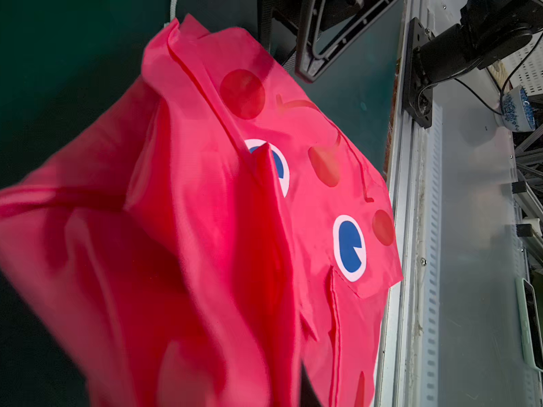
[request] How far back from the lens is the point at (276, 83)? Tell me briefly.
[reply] Approximately 18.1 cm.
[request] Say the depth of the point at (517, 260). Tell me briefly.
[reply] Roughly 53.2 cm from the viewpoint.
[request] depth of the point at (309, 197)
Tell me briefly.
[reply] Close to 18.7 cm.
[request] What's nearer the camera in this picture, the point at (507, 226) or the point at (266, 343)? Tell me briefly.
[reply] The point at (266, 343) is the nearer one.
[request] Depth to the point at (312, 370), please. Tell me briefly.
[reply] That's 16.5 cm.
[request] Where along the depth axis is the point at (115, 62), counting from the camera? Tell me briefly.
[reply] 14.1 cm or so.
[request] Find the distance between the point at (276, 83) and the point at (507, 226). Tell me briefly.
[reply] Straight line: 66.6 cm.
